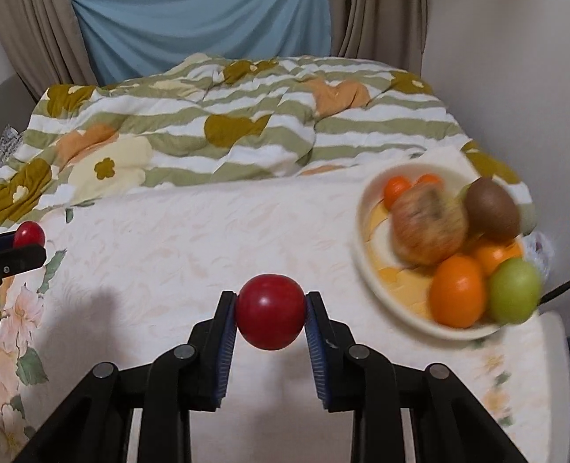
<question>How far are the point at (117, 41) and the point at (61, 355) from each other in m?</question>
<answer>1.563 m</answer>
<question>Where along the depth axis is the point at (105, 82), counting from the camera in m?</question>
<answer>1.158 m</answer>
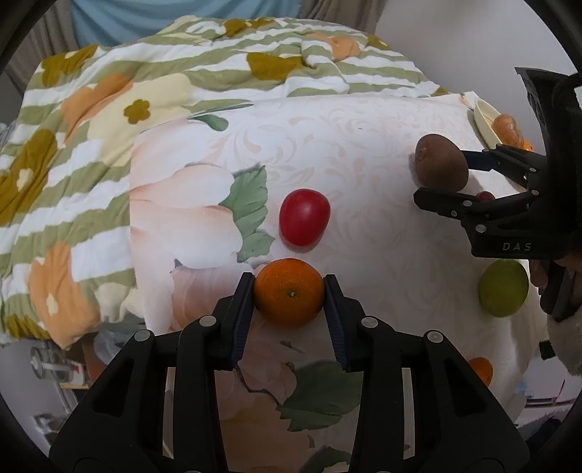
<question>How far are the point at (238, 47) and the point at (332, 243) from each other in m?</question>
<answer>0.804 m</answer>
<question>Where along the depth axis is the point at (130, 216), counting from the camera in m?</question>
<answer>0.129 m</answer>
